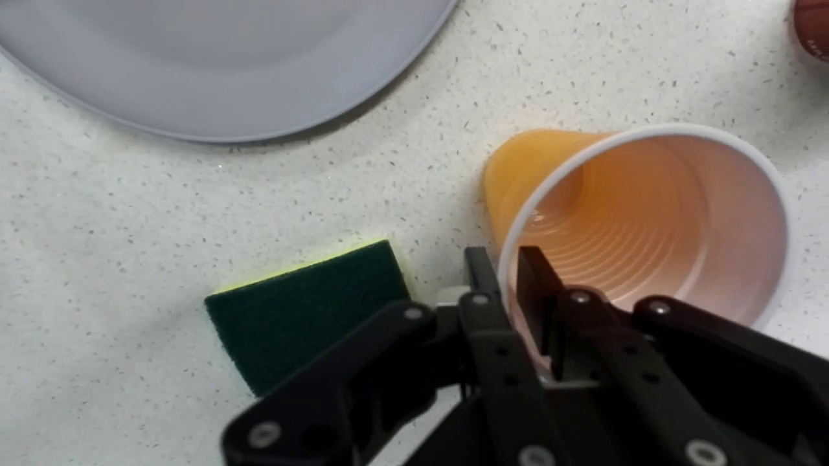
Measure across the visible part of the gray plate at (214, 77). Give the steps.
True span ~ 17.7 cm
Edges: (29, 71), (402, 71)
Span in the image = 402 - 29 = 373 px
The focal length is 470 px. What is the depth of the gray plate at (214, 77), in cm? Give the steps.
Depth = focal length * true span / span in the image = 470 * 17.7 / 373 = 22.3 cm
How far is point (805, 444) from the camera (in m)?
0.09
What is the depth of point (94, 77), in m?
0.23
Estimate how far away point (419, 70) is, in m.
0.24
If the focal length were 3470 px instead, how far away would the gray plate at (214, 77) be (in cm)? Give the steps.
Depth = focal length * true span / span in the image = 3470 * 17.7 / 373 = 164.7 cm
